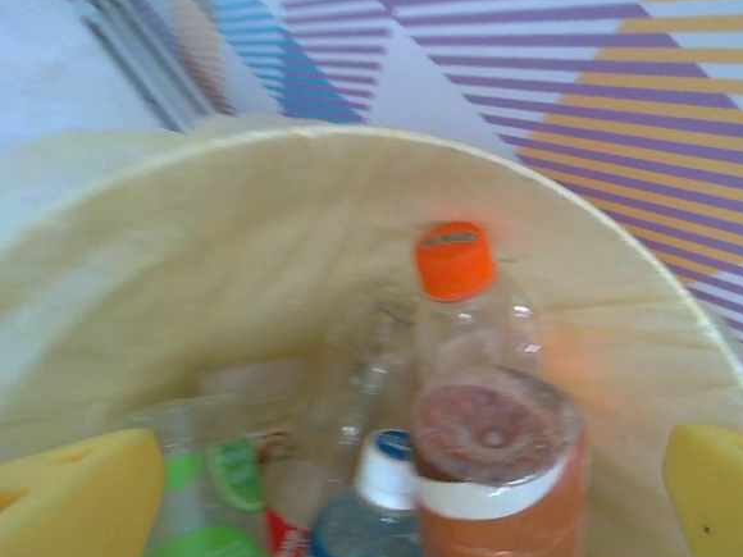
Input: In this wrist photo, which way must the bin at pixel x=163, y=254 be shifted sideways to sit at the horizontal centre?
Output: Right
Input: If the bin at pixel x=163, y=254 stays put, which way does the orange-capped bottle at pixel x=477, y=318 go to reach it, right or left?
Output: Left
